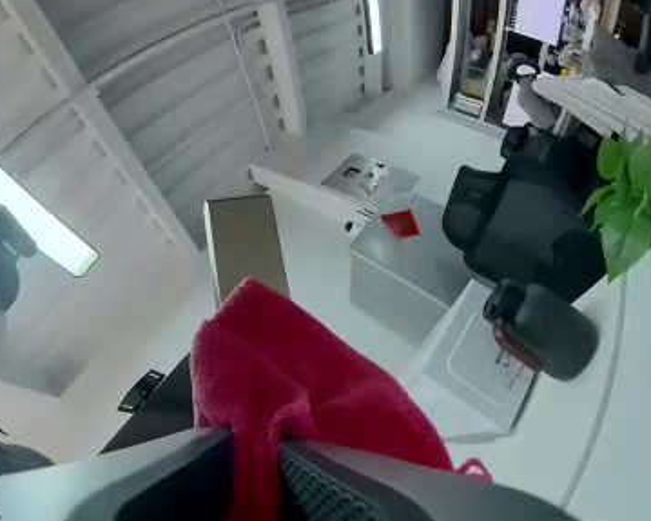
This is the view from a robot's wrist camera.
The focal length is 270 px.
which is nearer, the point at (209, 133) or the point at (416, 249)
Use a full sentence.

In the depth comparison of the point at (209, 133) and the point at (416, 249), the closer one is the point at (416, 249).

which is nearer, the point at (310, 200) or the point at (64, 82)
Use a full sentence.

In the depth comparison of the point at (310, 200) and the point at (64, 82), the closer one is the point at (64, 82).

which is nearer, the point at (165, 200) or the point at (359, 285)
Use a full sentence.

In the depth comparison of the point at (165, 200) and the point at (359, 285), the closer one is the point at (359, 285).

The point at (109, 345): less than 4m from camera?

yes

